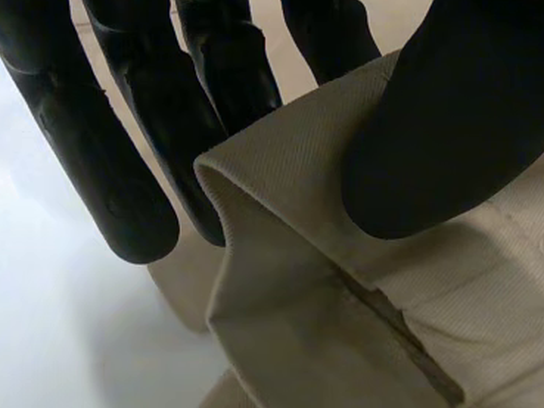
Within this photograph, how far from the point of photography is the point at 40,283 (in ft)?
0.708

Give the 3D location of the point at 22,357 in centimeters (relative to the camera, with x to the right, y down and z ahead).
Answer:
(-8.1, 5.0, 18.8)

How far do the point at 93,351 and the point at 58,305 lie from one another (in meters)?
0.031

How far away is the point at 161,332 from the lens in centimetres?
17.9

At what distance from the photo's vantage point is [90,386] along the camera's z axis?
169 mm

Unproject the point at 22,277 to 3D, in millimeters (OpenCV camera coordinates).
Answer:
(-95, 28, 222)

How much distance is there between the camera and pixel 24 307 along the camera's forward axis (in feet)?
0.681

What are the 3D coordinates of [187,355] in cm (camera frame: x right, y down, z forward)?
(-2.5, 4.5, 16.8)

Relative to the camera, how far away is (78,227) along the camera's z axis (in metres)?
0.238

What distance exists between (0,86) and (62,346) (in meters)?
0.286

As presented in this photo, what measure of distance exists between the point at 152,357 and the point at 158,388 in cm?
1.2

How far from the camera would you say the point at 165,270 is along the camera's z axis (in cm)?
20.0

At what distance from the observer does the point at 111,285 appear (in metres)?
0.203

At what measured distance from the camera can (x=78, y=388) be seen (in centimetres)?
17.0

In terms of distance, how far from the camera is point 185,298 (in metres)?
0.188
